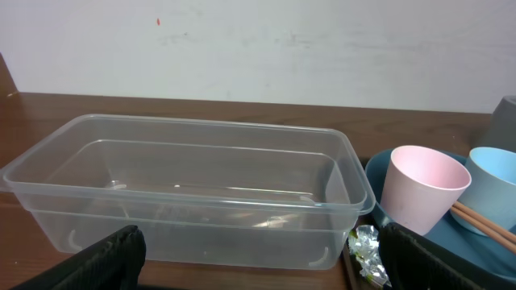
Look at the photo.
the blue cup at pixel (x=488, y=196) sideways distance from gripper: 240 mm to the right
the blue cup at pixel (x=488, y=196) offset from the jaw tips along pointing direction: 151 mm
